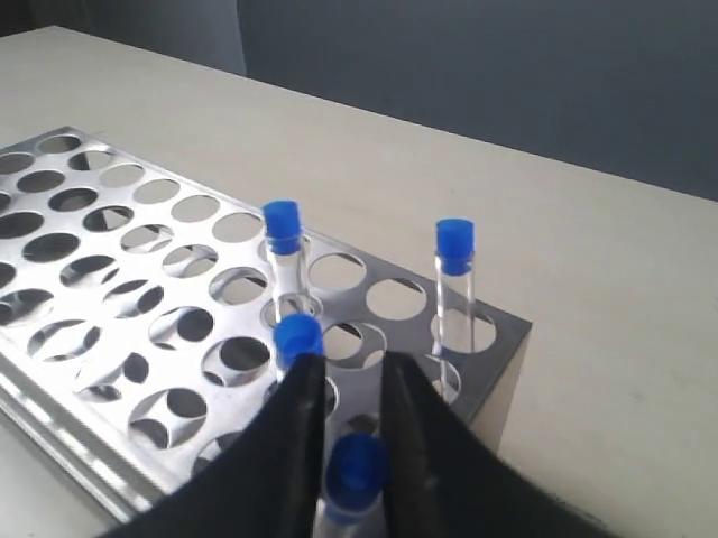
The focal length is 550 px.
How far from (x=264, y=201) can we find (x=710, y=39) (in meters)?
0.520

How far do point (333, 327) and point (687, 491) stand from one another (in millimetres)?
169

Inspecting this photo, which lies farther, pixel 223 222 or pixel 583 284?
pixel 583 284

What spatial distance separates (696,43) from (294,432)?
2.283ft

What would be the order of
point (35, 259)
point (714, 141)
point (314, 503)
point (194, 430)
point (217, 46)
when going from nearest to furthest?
point (314, 503) → point (194, 430) → point (35, 259) → point (714, 141) → point (217, 46)

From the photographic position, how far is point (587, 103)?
717mm

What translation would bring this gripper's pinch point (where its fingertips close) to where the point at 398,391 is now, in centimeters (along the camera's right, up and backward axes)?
(0.8, 0.6, 2.2)

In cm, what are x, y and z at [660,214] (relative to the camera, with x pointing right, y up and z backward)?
(22.0, 2.3, -40.6)

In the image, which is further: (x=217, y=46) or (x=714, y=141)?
(x=217, y=46)

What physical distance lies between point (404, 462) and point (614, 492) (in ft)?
0.617

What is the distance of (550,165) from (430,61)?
0.433 metres

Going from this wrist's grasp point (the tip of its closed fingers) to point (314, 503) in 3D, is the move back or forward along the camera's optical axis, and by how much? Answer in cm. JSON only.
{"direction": "back", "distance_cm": 2.4}

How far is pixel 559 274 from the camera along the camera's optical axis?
350 millimetres

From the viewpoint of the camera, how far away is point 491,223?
397 mm

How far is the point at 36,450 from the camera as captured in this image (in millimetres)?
253

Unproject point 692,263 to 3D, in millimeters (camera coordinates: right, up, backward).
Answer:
(215, -11, -358)

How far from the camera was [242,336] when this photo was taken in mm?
183

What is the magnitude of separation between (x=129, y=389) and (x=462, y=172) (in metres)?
0.350

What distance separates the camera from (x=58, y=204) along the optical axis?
0.257m

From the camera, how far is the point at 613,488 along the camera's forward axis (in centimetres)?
23.3

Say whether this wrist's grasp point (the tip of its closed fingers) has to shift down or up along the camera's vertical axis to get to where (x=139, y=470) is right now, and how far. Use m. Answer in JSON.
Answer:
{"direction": "down", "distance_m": 0.026}

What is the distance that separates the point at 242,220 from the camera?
0.795ft

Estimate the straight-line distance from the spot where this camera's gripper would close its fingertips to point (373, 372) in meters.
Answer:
0.048

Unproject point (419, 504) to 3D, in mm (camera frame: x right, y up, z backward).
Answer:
(8, -33, -71)

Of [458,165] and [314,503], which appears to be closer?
[314,503]

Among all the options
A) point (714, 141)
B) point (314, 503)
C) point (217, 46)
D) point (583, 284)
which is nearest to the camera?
point (314, 503)

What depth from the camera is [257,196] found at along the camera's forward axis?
42.9 cm
